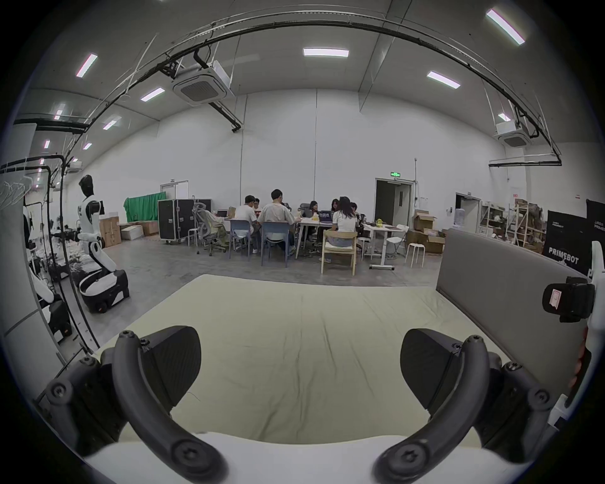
1. Which is nearer to the camera, would you say: point 237,198 or point 208,293?
Point 208,293, I think.
2. Let me know the depth of point 152,194. No need to be exact.
That's 5.9m.
3. Can you tell if point 281,180 is more than 7.5m away from the camera?
no
